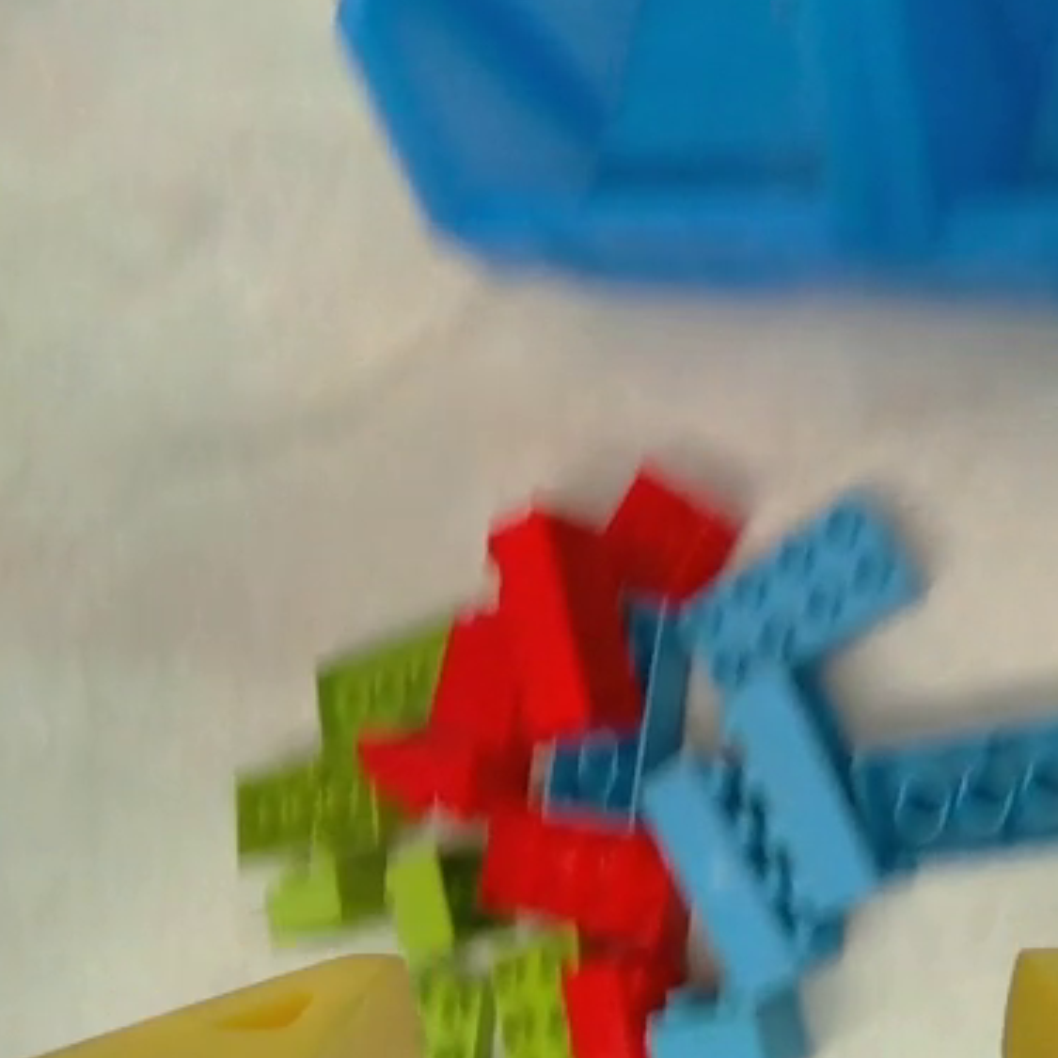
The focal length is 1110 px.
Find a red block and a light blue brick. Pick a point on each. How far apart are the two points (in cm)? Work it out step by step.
Red block: pixel (667, 543), depth ≈ 32.9 cm
Light blue brick: pixel (836, 574), depth ≈ 30.4 cm
Offset across the image ≈ 4.8 cm
Depth offset = 32.9 - 30.4 = 2.5 cm
Straight-line distance = √(offset across the image² + depth offset²) = √(4.8² + 2.5²) = 5.4 cm
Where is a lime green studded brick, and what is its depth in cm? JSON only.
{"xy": [529, 997], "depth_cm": 32.2}
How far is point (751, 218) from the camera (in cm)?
29.4
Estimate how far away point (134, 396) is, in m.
0.494
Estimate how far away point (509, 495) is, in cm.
38.6
